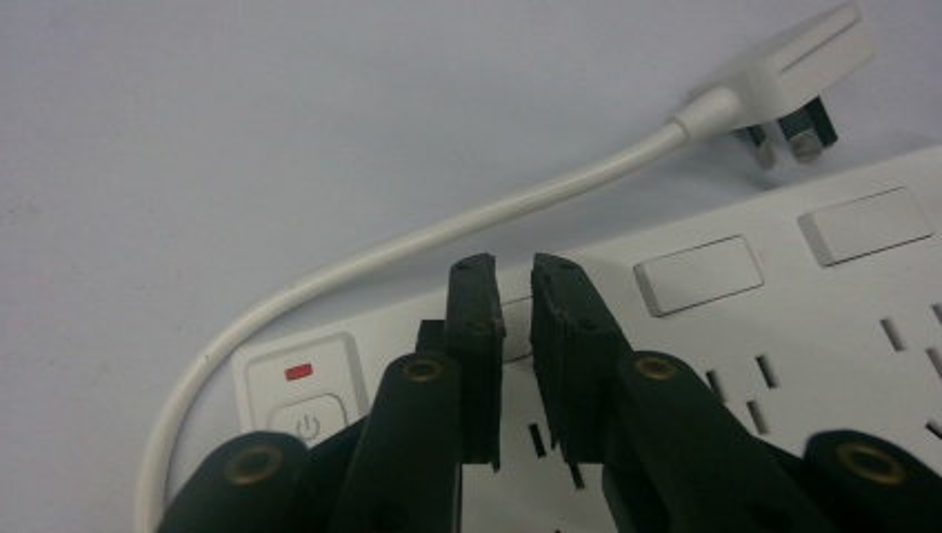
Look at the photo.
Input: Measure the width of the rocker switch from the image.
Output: 1.3cm
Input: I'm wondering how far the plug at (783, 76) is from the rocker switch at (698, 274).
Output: 5.5cm
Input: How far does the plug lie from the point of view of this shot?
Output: 12.2cm
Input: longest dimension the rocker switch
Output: 2.9cm
